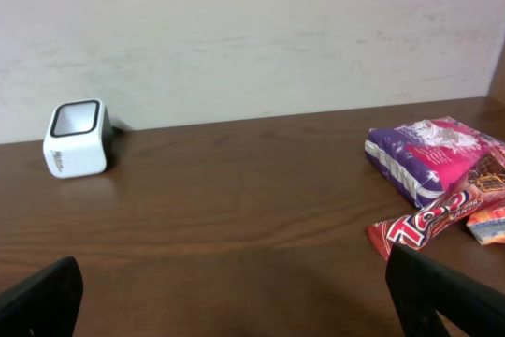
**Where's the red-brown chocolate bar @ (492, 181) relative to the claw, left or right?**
Right.

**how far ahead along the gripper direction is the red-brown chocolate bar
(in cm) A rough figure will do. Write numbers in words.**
Nineteen centimetres.

